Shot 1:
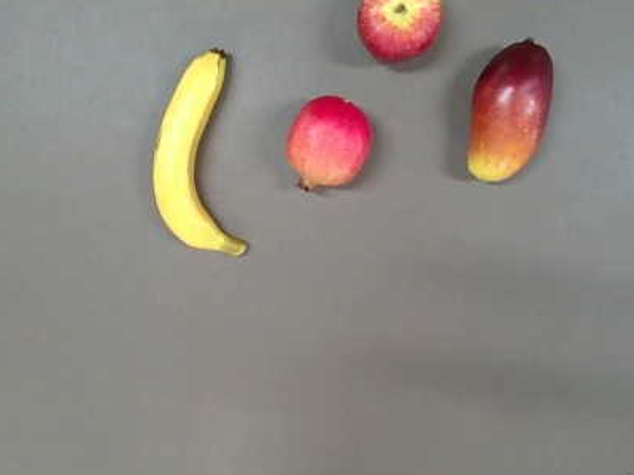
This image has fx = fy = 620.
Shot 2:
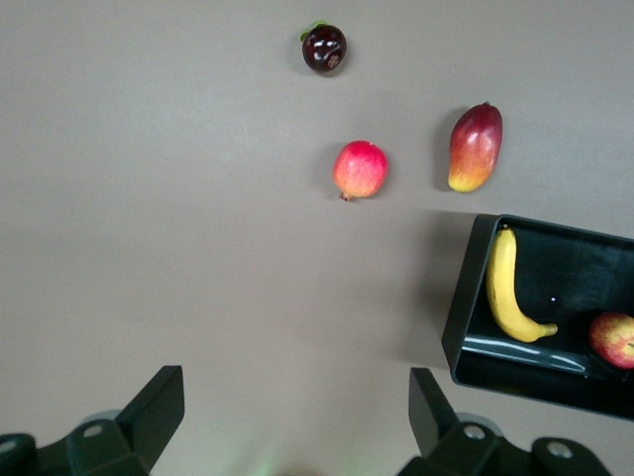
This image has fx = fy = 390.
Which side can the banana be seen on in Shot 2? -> right
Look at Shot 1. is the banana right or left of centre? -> left
